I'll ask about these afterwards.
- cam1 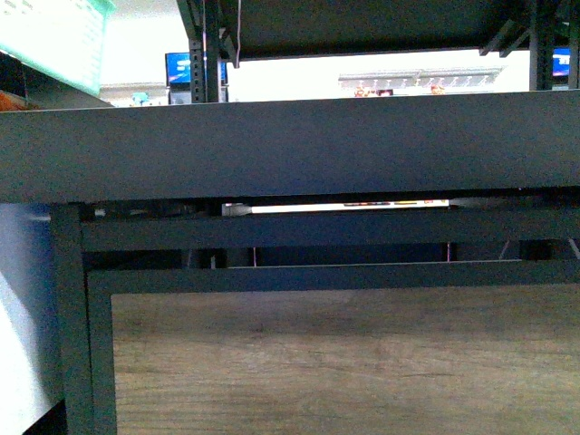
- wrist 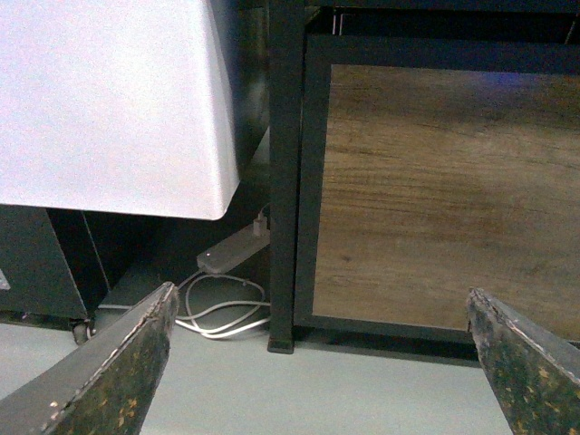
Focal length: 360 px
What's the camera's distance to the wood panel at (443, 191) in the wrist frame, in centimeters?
46.5 cm

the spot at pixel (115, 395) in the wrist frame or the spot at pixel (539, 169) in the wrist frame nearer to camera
the spot at pixel (115, 395) in the wrist frame

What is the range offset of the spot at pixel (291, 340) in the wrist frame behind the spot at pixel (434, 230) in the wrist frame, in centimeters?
21.1 cm

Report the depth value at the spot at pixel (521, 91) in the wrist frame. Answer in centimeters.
39.6 cm

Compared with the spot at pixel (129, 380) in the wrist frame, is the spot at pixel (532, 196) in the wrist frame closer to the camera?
no

